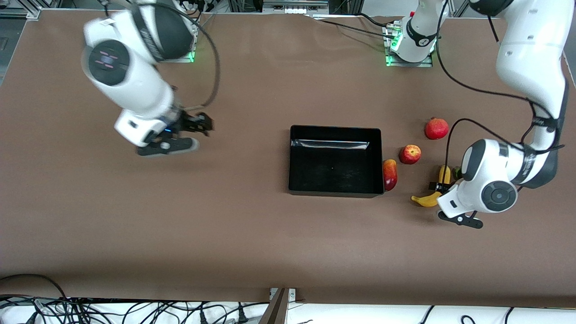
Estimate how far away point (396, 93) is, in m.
1.21
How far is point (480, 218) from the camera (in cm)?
104.4
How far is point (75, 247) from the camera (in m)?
1.01
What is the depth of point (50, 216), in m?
1.05
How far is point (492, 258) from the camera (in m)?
1.00
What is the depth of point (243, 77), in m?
1.23
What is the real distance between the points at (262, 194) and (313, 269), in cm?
31.3
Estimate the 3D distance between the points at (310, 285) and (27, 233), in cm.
100.0
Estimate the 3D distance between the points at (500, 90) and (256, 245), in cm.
116.6
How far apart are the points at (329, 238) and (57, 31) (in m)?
1.47
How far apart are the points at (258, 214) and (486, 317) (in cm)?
81.7
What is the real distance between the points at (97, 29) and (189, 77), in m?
0.78
